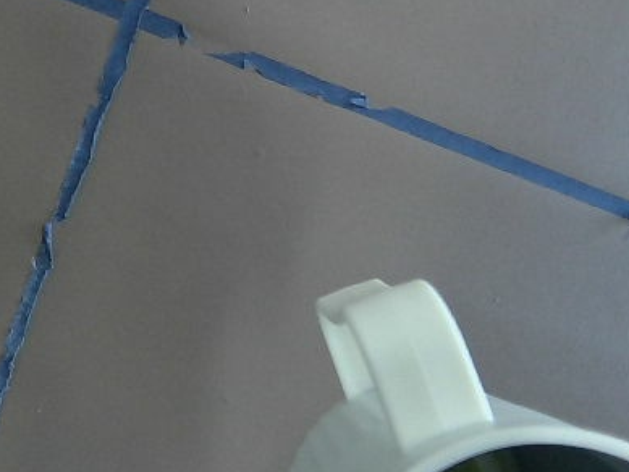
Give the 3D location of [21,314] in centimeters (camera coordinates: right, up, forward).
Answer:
(-13.6, -3.7, 34.4)

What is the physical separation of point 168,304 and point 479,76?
20.1cm

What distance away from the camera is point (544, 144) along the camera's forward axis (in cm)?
42.0

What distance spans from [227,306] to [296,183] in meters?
0.071

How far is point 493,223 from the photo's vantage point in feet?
1.364

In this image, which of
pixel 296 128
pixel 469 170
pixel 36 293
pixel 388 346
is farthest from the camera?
pixel 469 170

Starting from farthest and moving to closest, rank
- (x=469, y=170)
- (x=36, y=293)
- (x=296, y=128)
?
(x=469, y=170) → (x=296, y=128) → (x=36, y=293)

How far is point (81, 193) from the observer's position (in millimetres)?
346

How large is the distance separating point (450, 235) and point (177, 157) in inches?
5.97

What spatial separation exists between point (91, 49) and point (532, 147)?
0.238 metres

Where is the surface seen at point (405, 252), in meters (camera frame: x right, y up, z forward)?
(0.047, -0.009, 0.401)

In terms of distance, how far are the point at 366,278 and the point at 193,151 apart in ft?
0.368

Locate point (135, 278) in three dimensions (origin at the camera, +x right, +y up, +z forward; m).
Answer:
(-0.086, -0.021, 0.359)

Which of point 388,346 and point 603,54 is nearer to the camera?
point 388,346

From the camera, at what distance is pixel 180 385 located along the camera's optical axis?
37.2cm

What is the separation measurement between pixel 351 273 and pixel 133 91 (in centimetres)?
14.4

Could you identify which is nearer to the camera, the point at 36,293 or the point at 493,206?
the point at 36,293

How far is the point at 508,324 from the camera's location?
426 millimetres

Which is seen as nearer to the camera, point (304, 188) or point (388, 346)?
point (388, 346)

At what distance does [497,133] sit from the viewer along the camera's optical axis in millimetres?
410

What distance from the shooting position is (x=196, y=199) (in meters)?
0.364

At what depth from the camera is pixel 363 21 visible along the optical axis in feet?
1.244

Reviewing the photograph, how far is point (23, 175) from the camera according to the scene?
337 millimetres
